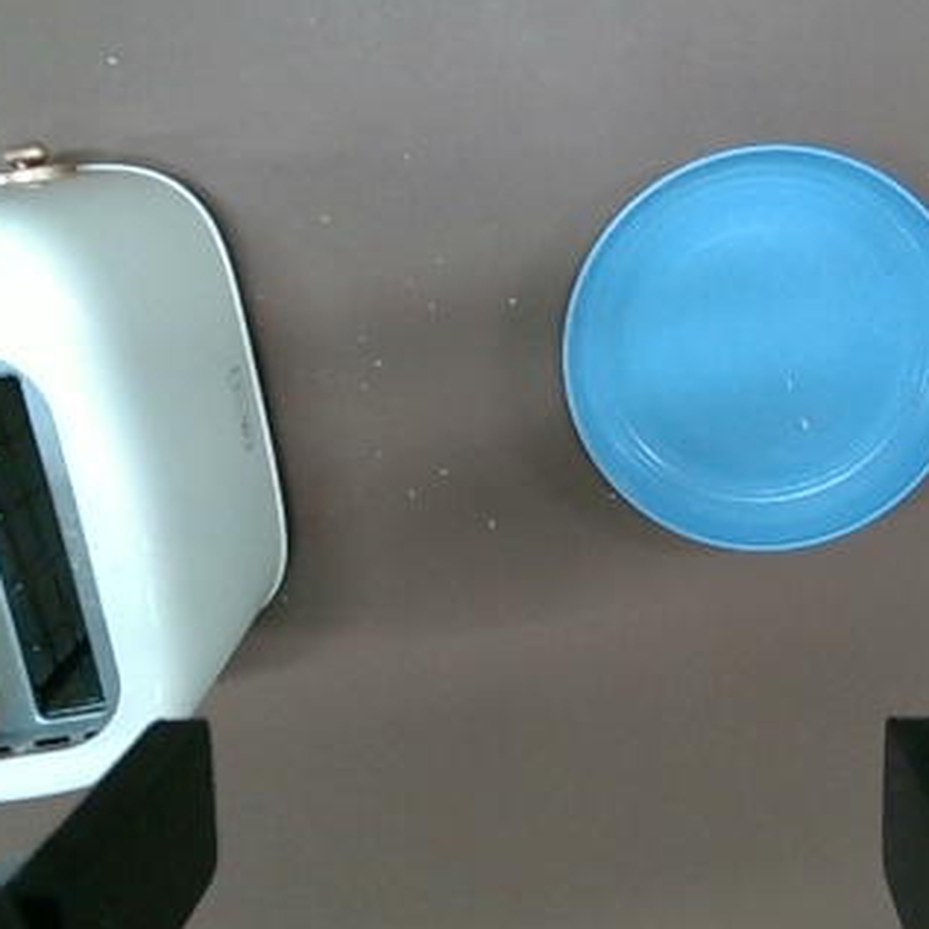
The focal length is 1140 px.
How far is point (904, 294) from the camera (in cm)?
55.0
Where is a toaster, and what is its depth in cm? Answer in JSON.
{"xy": [45, 315], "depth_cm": 38.4}
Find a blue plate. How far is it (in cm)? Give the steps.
Location: (769, 329)
Edges: (769, 147), (769, 549)
Span in the image = 549 - 147 = 402 px
Actual span ~ 19.7 cm
Depth = focal length * actual span / span in the image = 1140 * 19.7 / 402 = 55.9 cm
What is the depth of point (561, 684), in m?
0.591
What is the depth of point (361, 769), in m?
0.595
